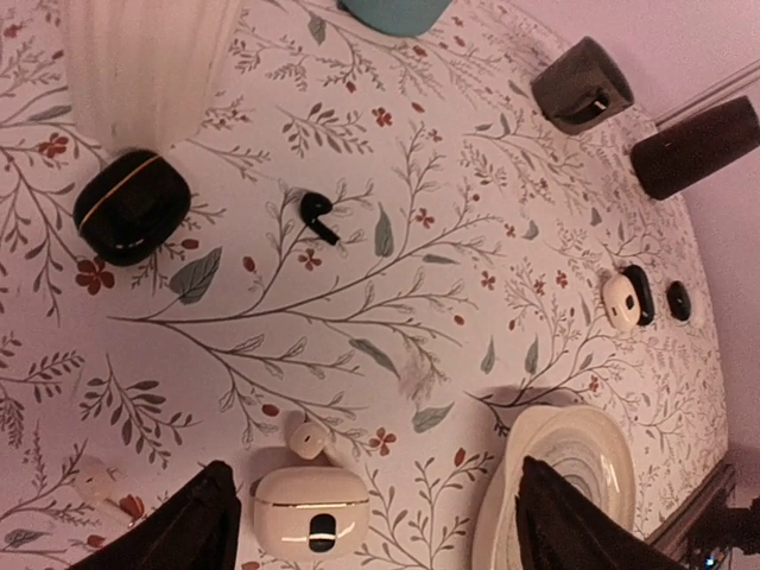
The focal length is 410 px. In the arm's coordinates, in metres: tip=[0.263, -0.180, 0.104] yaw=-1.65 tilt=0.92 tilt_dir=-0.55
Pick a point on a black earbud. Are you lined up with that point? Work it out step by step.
Black earbud: at (315, 204)
Where the gripper would land if lowered vertically: (271, 452)
Error right in the picture ≈ 0.011 m
Error up in the picture ≈ 0.125 m
Picture right, in the arm's axes = (cos(yaw), sin(yaw)) = (cos(-1.65), sin(-1.65)) = (-0.079, -0.997)
Picture up, in the arm's axes = (-sin(yaw), cos(yaw)) = (0.997, -0.079)
Move = error right × picture right + error up × picture up = 0.011 × (-0.079, -0.997) + 0.125 × (0.997, -0.079) = (0.124, -0.021) m
Target = tip + move = (0.263, -0.180) + (0.124, -0.021) = (0.387, -0.201) m
Length of the move = √(0.124² + (-0.021)²) = 0.126 m
Lined up (within 0.02 m)? 0.126 ≥ 0.02, so no
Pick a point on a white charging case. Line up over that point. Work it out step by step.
White charging case: at (310, 510)
Where the gripper would land if lowered vertically: (271, 452)
Error right in the picture ≈ 0.011 m
Error up in the picture ≈ -0.023 m
Picture right, in the arm's axes = (cos(yaw), sin(yaw)) = (cos(-1.65), sin(-1.65)) = (-0.079, -0.997)
Picture up, in the arm's axes = (-sin(yaw), cos(yaw)) = (0.997, -0.079)
Move = error right × picture right + error up × picture up = 0.011 × (-0.079, -0.997) + (-0.023) × (0.997, -0.079) = (-0.024, -0.009) m
Target = tip + move = (0.263, -0.180) + (-0.024, -0.009) = (0.239, -0.189) m
Length of the move = √((-0.024)² + (-0.009)²) = 0.026 m
Lined up before the move (within 0.02 m)? 0.026 ≥ 0.02, so no
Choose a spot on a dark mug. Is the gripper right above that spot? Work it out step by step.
Dark mug: at (582, 89)
Where the gripper would land if lowered vertically: (271, 452)
Error right in the picture ≈ 0.256 m
Error up in the picture ≈ 0.315 m
Picture right, in the arm's axes = (cos(yaw), sin(yaw)) = (cos(-1.65), sin(-1.65)) = (-0.079, -0.997)
Picture up, in the arm's axes = (-sin(yaw), cos(yaw)) = (0.997, -0.079)
Move = error right × picture right + error up × picture up = 0.256 × (-0.079, -0.997) + 0.315 × (0.997, -0.079) = (0.294, -0.280) m
Target = tip + move = (0.263, -0.180) + (0.294, -0.280) = (0.557, -0.460) m
Length of the move = √(0.294² + (-0.280)²) = 0.406 m
Lined up (within 0.02 m)? 0.406 ≥ 0.02, so no
